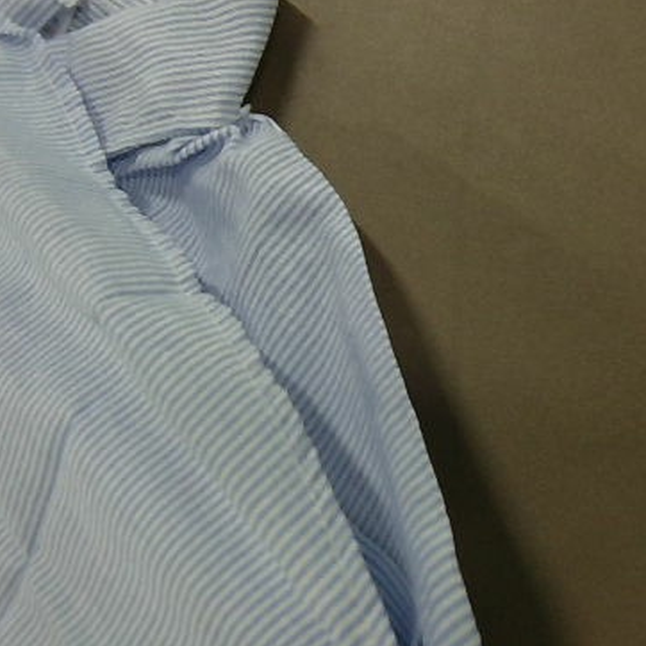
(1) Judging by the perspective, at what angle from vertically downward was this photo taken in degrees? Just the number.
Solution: 26
